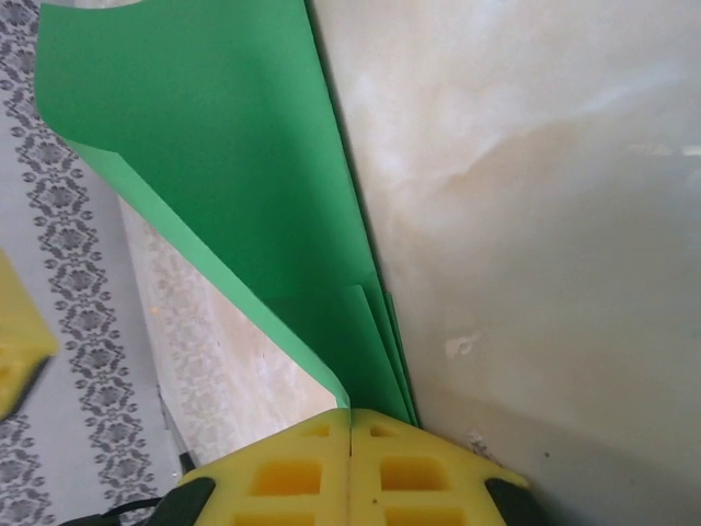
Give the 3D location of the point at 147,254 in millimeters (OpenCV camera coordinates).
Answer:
(-193, -12, 405)

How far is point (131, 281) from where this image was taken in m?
0.625

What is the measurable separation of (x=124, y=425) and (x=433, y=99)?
0.719 m

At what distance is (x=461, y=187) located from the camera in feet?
0.203

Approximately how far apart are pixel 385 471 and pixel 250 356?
0.115 meters

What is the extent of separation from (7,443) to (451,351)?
0.717m

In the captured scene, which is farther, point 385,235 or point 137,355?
point 137,355

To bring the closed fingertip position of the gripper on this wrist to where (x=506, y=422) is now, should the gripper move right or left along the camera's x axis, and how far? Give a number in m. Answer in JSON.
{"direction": "right", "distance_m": 0.022}

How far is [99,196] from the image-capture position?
597 mm

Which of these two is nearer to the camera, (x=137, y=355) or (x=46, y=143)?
(x=46, y=143)

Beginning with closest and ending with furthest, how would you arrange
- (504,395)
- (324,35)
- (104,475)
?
(504,395), (324,35), (104,475)

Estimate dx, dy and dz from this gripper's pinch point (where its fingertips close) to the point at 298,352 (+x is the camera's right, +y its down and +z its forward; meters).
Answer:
(-0.012, -0.017, 0.000)

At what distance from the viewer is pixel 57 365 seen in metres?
0.587

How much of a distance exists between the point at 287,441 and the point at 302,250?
3.6 cm

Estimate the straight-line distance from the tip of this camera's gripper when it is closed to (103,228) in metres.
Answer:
0.624

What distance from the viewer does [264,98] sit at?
0.293 ft

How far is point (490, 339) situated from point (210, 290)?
0.172 m

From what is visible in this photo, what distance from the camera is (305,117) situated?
0.087 meters

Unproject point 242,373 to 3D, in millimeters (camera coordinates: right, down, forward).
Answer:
(-48, 47, 191)

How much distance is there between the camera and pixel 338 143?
84mm

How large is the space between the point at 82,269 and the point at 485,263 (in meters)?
0.662

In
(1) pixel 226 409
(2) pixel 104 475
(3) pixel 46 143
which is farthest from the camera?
(2) pixel 104 475

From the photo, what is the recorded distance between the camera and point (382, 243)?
81 millimetres

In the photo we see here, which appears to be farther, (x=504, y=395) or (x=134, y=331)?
(x=134, y=331)

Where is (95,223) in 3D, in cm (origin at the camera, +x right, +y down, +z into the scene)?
(-35.7, -6.3, 59.8)

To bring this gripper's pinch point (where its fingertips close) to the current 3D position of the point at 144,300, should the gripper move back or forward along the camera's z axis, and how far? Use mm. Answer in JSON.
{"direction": "forward", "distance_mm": 443}

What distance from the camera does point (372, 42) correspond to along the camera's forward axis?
72 millimetres
